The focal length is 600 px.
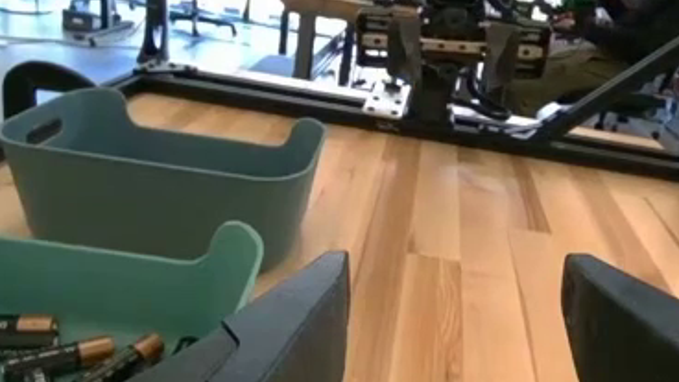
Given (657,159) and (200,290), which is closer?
(200,290)

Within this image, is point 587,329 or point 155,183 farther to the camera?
point 155,183

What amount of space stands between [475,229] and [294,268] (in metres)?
0.181

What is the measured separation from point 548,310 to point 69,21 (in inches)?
156.52

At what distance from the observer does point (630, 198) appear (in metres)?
0.644

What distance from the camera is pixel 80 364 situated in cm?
31.9

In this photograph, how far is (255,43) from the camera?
11.575ft

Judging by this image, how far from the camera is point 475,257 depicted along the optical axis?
48.4cm

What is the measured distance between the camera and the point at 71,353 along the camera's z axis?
1.042 feet

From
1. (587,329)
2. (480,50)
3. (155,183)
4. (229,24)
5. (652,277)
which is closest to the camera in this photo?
(587,329)

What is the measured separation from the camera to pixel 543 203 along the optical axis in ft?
1.979

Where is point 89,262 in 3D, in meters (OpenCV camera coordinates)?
(-0.134, 0.039, 0.341)

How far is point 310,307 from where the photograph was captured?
8.2cm

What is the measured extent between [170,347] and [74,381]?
4.8 centimetres

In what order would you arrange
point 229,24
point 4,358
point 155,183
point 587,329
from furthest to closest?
point 229,24 > point 155,183 > point 4,358 > point 587,329

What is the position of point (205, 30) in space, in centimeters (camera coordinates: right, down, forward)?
(-77.9, -95.3, 363.2)

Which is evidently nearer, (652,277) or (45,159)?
(45,159)

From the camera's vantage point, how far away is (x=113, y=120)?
1.695 ft

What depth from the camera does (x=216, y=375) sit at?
0.214ft

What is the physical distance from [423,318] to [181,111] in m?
0.458

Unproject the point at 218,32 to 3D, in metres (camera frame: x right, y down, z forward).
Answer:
(-0.704, -0.943, 3.630)

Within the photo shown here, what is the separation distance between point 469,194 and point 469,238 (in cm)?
10.1

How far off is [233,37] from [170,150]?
3.225m
